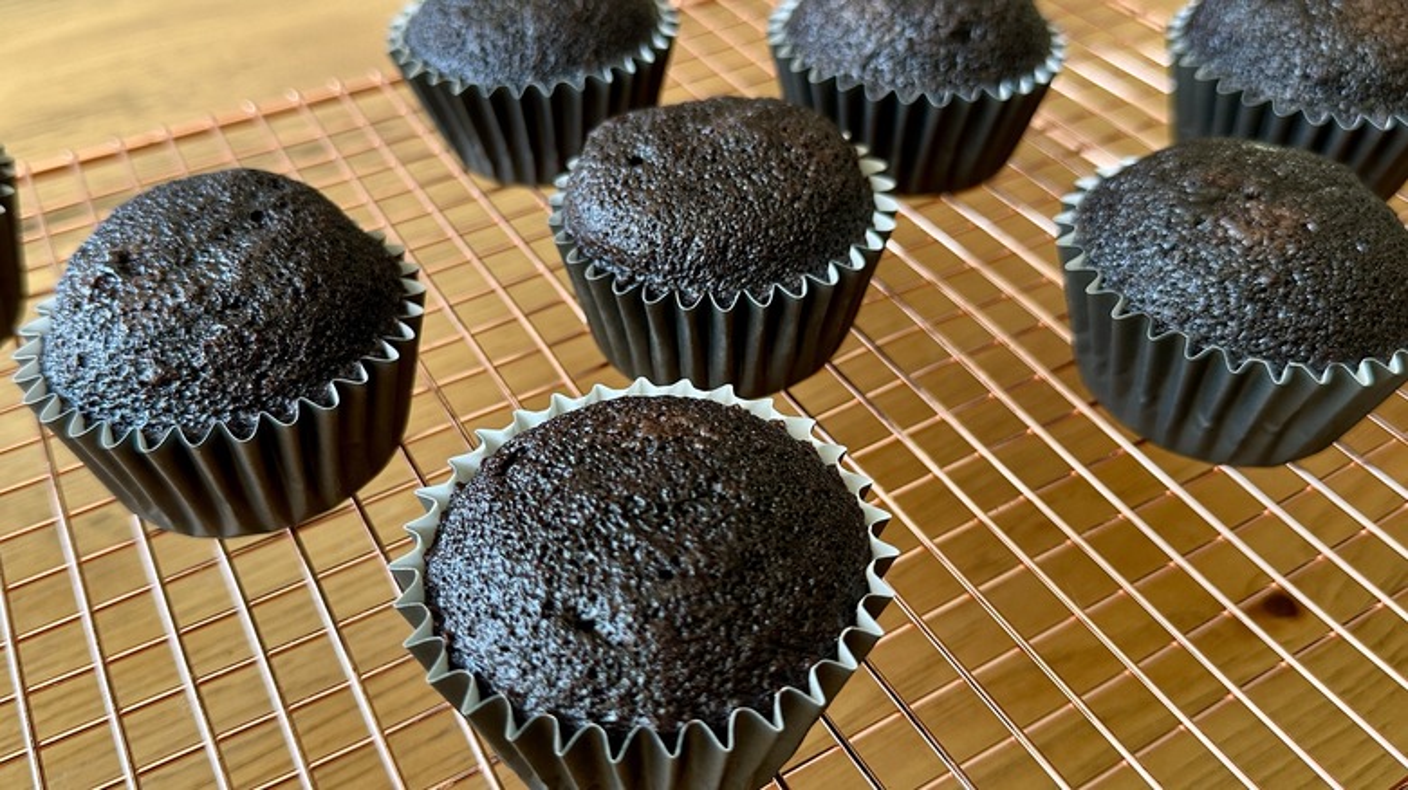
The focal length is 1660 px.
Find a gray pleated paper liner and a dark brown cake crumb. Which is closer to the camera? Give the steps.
Gray pleated paper liner: pixel (253, 460), depth: about 28.0 cm
Dark brown cake crumb: pixel (647, 563), depth: about 23.8 cm
Depths: 23.8 < 28.0
Closer: dark brown cake crumb
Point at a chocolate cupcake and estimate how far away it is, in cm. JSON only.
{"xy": [228, 354], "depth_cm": 27.4}
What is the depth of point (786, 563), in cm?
24.1
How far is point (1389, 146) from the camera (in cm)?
33.9
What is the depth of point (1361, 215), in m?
0.291
